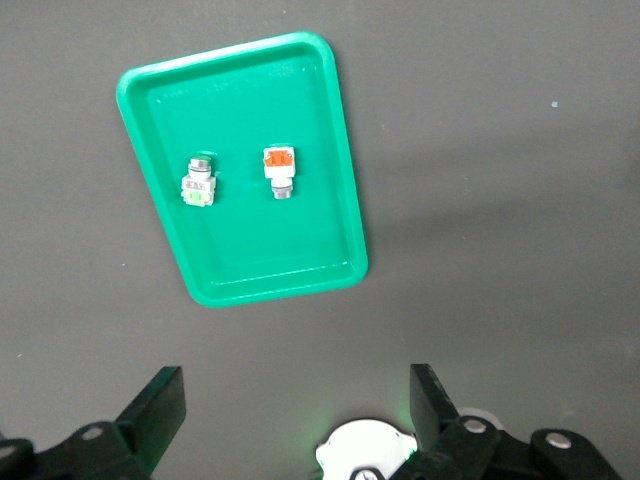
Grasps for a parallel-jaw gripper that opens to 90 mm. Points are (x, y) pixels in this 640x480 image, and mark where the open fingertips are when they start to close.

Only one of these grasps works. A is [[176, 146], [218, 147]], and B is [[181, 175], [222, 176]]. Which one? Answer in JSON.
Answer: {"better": "B", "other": "slips"}

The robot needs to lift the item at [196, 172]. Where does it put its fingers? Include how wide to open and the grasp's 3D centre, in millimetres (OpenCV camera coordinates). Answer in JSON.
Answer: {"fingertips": [[180, 175], [224, 180]], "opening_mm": 60, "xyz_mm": [-161, -88, 516]}

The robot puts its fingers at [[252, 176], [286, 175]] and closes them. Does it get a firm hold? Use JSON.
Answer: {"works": false, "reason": "finger_hits_object"}

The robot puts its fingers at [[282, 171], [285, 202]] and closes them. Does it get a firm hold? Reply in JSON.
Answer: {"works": false, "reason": "finger_hits_object"}

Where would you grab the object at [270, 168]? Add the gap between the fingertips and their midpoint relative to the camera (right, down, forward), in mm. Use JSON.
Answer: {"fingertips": [[260, 170], [303, 170]], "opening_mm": 57, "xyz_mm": [-54, -97, 510]}

